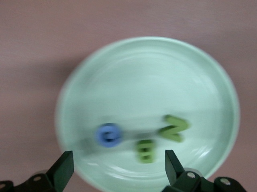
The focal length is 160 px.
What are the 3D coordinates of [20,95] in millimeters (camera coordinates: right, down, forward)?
(-133, -2, 188)

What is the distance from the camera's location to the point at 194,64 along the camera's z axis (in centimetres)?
16.7

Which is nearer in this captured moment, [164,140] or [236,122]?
[236,122]

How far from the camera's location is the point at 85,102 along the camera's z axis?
0.18 m

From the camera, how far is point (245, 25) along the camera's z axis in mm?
166

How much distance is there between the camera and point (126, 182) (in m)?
0.21

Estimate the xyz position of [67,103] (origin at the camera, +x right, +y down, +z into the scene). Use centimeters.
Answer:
(-6.7, 0.7, 17.0)

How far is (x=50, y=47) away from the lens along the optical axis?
0.17 metres

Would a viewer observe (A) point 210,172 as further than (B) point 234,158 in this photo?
No

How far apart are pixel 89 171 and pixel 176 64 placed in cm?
16.9

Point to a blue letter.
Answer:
[107,135]

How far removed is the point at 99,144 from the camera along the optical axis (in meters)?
0.20

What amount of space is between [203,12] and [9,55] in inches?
8.68

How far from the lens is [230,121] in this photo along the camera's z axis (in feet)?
0.57

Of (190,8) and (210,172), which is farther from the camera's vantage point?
(210,172)

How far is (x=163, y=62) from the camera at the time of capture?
0.568ft

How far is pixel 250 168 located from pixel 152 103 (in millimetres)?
172

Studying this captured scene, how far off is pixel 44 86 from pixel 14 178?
0.486ft
